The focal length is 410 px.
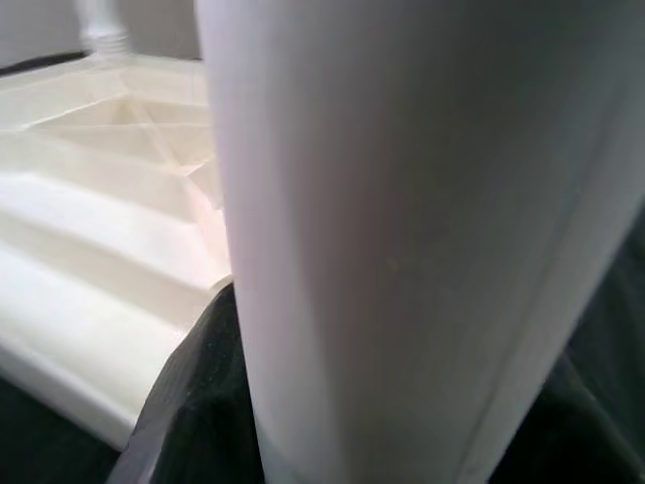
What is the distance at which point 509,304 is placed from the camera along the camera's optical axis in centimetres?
5.4

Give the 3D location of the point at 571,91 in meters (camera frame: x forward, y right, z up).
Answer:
(0.042, 0.026, 0.015)

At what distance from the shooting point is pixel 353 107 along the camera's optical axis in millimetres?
43

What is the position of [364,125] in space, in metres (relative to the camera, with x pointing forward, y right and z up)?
(0.043, 0.005, 0.012)

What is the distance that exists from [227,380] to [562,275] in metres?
0.049

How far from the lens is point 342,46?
0.041 meters

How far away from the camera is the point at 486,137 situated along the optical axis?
4.3cm

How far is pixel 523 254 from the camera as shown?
0.165ft

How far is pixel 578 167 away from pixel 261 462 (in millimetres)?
60

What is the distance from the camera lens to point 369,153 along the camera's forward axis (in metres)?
0.045

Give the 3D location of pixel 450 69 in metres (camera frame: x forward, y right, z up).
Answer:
(0.040, 0.013, 0.016)

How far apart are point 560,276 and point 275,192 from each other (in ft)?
0.131

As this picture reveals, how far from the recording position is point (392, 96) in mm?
42

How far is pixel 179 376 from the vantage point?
0.060 metres

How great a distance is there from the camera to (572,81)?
1.64 inches

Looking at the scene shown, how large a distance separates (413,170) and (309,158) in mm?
12
